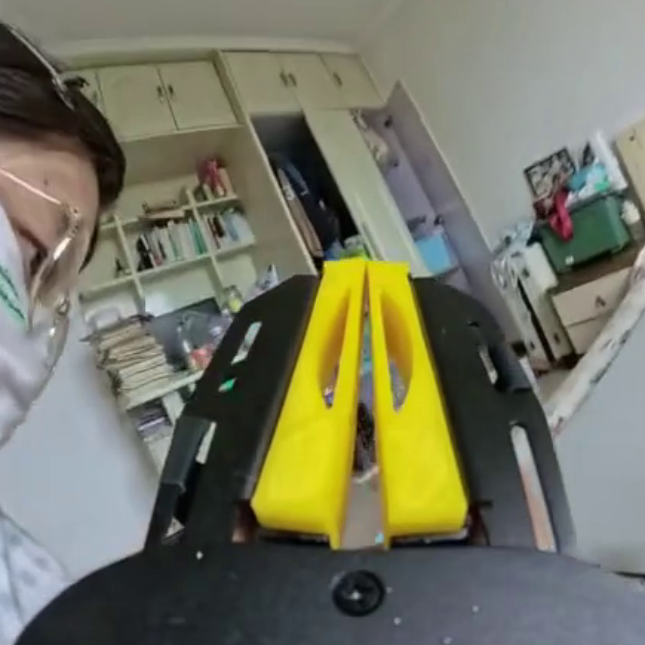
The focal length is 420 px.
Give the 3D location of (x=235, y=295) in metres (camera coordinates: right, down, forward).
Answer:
(-0.569, -0.167, 2.688)

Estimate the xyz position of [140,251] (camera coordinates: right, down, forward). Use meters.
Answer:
(-1.194, -0.437, 2.581)

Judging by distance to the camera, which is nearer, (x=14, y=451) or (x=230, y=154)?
(x=14, y=451)

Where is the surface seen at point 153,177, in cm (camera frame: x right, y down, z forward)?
(-121.7, -99.3, 273.9)

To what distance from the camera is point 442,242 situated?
10.089 feet

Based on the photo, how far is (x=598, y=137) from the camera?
6.342 feet

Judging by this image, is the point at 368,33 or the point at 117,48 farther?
the point at 368,33

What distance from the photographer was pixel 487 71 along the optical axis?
2359 millimetres

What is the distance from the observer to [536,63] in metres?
2.073

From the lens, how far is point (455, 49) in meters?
2.468

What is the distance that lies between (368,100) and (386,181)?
2.285ft

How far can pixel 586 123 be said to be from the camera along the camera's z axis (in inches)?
78.42

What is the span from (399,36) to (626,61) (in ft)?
5.897

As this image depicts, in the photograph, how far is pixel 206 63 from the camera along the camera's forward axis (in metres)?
2.571

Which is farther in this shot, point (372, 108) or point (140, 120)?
point (372, 108)

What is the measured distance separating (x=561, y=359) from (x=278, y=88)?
8.561ft

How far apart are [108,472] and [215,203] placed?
6.173 ft

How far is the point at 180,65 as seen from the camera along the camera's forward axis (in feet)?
8.124

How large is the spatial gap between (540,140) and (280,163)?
1724 mm

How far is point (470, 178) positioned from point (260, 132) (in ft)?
5.070

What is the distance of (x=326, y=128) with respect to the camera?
2.804 m
